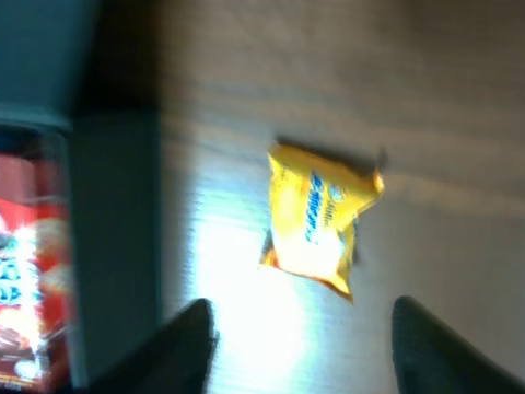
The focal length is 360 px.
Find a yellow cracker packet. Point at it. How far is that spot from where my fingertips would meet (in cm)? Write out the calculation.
Where the fingertips would meet: pixel (296, 325), depth ~ 9.5 cm
Yellow cracker packet: pixel (321, 195), depth ~ 17.8 cm
Ahead = object depth - fingertip depth = 17.8 - 9.5 = 8.3 cm
Right of the fingertips ~ 1.2 cm
Down from the fingertips ~ -3.5 cm
Straight-line distance = sqrt(ahead**2 + right**2 + down**2) = sqrt(8.3**2 + 1.2**2 + (-3.5)**2) = 9.1 cm
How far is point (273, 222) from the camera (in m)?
0.186
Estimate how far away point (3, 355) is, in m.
0.191
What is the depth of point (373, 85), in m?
0.187
